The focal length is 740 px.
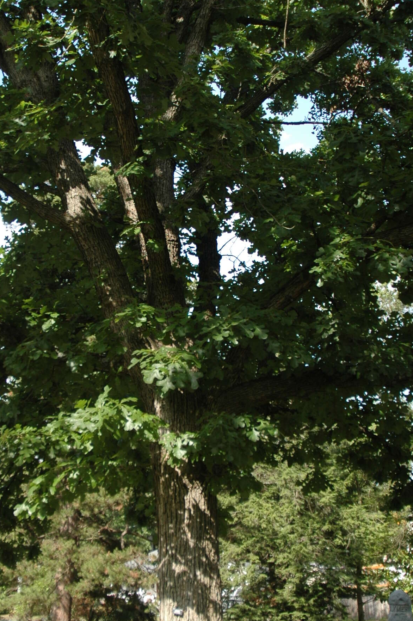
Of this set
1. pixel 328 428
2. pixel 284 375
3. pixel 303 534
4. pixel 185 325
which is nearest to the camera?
pixel 185 325

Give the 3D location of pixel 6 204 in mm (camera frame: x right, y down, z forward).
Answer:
(-2555, -1351, 9455)

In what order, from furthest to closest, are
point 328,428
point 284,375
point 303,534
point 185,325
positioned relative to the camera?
point 303,534 → point 328,428 → point 284,375 → point 185,325

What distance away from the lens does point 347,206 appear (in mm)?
8725

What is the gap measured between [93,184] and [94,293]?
13131 millimetres

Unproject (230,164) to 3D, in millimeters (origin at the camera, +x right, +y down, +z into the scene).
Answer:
(244, -1527, 7872)

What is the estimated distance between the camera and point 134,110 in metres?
8.18

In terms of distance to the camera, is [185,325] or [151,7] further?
[151,7]

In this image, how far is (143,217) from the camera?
831 centimetres

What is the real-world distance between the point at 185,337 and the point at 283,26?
4.83m

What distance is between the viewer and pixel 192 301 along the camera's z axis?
339 inches

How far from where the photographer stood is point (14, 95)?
27.1 feet

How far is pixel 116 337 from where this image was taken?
8.05 m

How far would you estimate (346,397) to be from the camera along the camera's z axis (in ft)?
31.0

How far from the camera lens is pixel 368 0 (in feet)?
29.3

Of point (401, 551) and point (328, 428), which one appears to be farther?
point (401, 551)

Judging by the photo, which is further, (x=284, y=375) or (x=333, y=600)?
(x=333, y=600)

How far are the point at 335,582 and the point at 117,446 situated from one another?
54.5 feet

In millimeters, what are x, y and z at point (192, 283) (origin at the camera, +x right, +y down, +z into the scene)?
(-199, -378, 10423)

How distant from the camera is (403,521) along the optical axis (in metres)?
24.6

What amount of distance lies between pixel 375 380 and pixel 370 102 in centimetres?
414

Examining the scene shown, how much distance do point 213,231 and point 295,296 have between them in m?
2.20

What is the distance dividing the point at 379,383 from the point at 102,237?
11.8 ft
